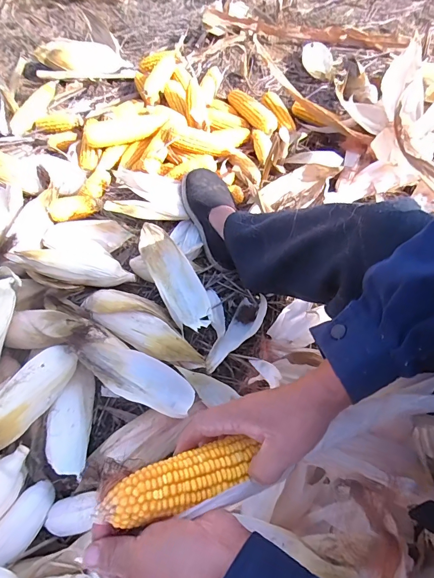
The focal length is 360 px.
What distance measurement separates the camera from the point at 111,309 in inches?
23.17

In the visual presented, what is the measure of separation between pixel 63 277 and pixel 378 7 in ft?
4.829

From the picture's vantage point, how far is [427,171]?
27.36 inches

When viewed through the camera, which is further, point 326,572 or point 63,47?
point 63,47

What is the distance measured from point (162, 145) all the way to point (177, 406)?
1.823 ft

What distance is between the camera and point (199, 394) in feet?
1.747

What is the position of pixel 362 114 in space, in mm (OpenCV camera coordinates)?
(355, -428, 877)

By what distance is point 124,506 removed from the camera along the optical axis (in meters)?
0.268

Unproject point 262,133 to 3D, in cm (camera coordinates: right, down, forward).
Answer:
(11.5, -39.3, 90.6)

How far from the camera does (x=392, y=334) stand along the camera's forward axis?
0.293 m

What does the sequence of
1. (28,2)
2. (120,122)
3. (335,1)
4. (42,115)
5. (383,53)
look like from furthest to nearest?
(335,1) → (28,2) → (383,53) → (42,115) → (120,122)

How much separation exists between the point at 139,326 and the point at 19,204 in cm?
45.3

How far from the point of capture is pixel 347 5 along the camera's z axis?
130.1cm

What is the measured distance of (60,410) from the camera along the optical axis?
509 mm

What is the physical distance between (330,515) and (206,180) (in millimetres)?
604

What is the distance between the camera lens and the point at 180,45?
113.2 centimetres

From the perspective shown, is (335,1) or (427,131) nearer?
(427,131)

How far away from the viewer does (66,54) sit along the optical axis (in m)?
1.017

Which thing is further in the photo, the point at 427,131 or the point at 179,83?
the point at 179,83

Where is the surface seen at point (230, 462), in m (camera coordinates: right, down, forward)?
(0.011, 0.147, 0.305)

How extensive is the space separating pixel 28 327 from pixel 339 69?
42.81 inches

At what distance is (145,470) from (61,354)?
29.0 cm

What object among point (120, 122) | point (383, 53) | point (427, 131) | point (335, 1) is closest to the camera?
point (427, 131)
